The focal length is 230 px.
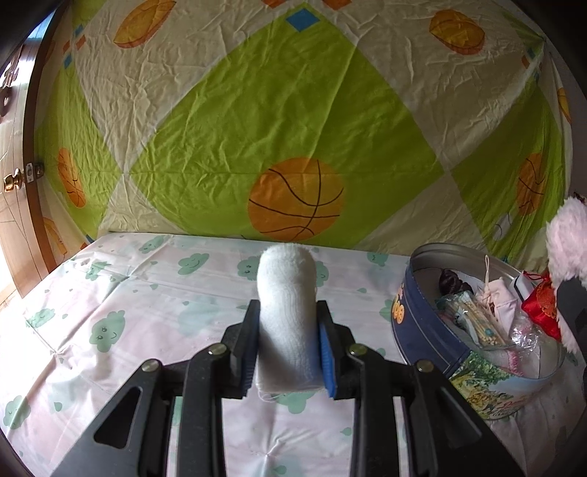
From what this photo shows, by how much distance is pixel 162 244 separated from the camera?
1.248ft

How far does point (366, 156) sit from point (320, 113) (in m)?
0.090

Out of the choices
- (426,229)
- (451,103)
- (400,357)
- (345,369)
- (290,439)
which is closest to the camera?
(345,369)

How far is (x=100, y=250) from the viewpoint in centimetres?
34.4

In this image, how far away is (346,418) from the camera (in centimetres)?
13.6

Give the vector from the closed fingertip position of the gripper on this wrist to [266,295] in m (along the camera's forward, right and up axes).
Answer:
(-0.021, -0.010, 0.013)

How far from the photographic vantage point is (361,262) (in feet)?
1.176

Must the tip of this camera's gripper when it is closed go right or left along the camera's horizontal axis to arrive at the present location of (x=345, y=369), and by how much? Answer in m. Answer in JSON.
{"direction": "right", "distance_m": 0.022}

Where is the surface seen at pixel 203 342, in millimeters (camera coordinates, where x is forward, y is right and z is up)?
(200, -83, -92)

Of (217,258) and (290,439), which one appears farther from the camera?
(217,258)

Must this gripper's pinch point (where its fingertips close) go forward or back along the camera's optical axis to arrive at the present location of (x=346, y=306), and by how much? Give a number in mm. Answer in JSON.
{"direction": "forward", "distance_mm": 134}

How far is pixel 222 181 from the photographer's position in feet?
1.061

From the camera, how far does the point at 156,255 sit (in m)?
0.345

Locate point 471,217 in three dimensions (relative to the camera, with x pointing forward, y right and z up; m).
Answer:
(0.337, 0.373, 0.068)

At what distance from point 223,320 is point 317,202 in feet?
0.716

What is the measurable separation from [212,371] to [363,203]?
33.1 cm

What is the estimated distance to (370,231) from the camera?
1.234ft

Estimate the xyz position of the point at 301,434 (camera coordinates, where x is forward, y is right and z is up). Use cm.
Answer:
(12.5, 1.1, -13.6)

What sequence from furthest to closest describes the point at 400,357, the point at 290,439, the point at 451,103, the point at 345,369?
the point at 451,103 > the point at 400,357 > the point at 290,439 > the point at 345,369

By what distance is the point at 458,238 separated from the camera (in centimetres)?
36.2

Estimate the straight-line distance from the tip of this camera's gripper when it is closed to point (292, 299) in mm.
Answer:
29

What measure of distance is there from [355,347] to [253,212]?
300mm

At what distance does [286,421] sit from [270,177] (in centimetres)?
29.9

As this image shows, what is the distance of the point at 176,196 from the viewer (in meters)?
0.341

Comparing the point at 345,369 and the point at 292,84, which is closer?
the point at 345,369

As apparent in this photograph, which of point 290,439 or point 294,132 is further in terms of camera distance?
point 294,132

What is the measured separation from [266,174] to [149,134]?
0.216 meters
